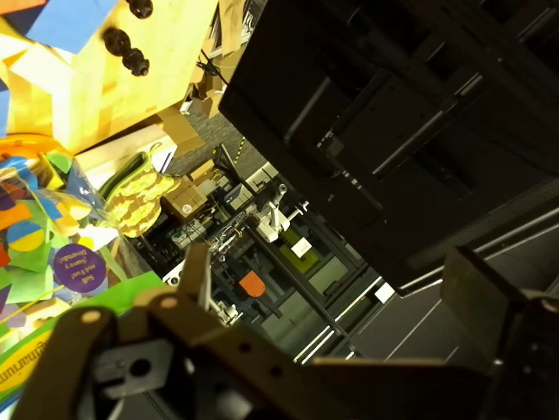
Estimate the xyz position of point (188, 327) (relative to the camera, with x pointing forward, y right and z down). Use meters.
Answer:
(0.101, -0.022, 0.028)

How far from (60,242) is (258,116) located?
96.4 centimetres

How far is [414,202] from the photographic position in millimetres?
1078

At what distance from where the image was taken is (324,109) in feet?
3.782

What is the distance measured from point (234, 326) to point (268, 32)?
119.6 cm

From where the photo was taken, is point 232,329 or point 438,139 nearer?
point 232,329

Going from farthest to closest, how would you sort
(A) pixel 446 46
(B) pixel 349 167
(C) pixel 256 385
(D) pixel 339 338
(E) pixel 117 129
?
(D) pixel 339 338, (B) pixel 349 167, (A) pixel 446 46, (E) pixel 117 129, (C) pixel 256 385

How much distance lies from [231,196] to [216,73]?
219.3cm

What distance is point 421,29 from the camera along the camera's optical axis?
89.9 cm

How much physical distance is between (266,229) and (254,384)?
4393 millimetres

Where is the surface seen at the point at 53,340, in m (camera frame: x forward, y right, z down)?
(0.093, -0.051, 0.029)

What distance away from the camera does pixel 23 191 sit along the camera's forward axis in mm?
473

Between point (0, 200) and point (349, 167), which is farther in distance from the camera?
point (349, 167)

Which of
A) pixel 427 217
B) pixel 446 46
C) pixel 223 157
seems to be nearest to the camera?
pixel 446 46

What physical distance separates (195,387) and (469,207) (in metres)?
0.989

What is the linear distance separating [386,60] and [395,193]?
1.066 feet

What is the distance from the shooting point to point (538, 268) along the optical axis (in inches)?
178.70

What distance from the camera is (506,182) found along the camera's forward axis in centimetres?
89.9

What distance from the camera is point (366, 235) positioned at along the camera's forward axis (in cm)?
122.8

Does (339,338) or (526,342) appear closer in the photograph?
(526,342)

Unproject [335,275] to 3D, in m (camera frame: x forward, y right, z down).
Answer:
(5.020, 0.644, 0.761)

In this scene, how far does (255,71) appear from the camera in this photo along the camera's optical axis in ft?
4.155

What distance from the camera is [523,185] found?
876mm
